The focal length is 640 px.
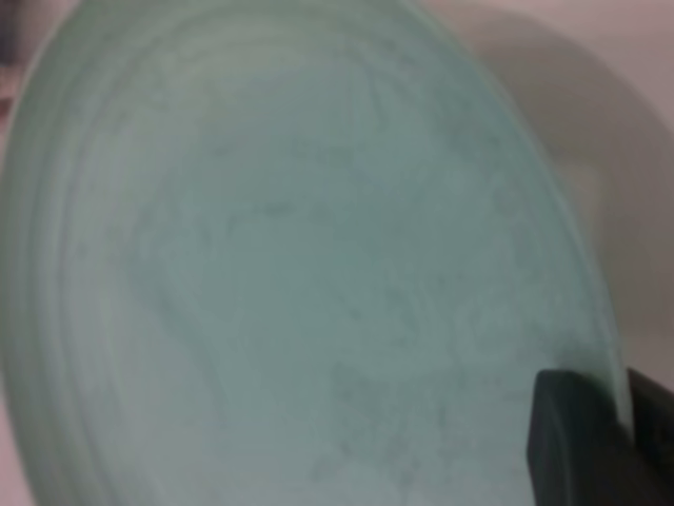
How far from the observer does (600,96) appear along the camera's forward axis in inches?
6.06

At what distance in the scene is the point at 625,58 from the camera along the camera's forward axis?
0.495 feet

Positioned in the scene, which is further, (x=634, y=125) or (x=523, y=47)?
(x=523, y=47)

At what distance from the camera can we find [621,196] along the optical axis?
151 mm

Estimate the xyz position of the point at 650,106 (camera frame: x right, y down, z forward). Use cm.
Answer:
(7.2, -3.4, 14.6)

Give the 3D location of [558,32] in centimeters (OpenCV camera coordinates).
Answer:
(5.7, -5.7, 16.2)

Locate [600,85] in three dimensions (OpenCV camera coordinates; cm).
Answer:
(6.4, -4.1, 15.4)

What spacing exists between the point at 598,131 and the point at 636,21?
26mm

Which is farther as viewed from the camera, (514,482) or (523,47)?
(523,47)

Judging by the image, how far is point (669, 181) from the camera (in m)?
0.144

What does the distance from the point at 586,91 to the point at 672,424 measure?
0.278 feet

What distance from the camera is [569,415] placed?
104 millimetres

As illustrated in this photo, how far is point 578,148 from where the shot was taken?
0.158 m

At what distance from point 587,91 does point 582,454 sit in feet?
0.315

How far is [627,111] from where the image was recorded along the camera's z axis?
150 mm

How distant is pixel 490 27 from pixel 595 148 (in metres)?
0.046

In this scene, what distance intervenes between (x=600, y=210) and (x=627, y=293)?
0.068ft

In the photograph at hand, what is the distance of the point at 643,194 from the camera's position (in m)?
0.147

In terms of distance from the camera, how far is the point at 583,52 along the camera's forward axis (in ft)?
0.516

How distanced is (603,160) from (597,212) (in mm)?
12
